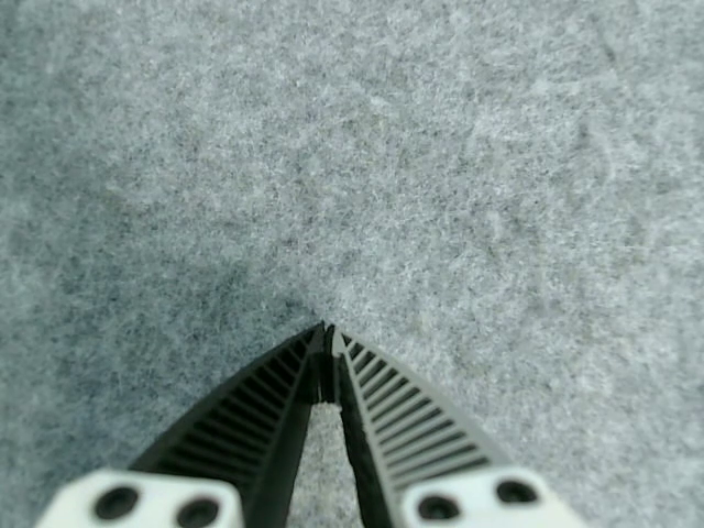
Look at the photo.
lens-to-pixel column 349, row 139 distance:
15.5 cm
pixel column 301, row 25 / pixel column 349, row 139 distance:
3.8 cm
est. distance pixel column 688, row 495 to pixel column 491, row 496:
11.9 cm
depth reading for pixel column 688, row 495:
14.8 cm
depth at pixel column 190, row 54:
15.4 cm
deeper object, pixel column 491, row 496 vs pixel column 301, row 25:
pixel column 301, row 25
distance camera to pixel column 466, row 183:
15.5 cm
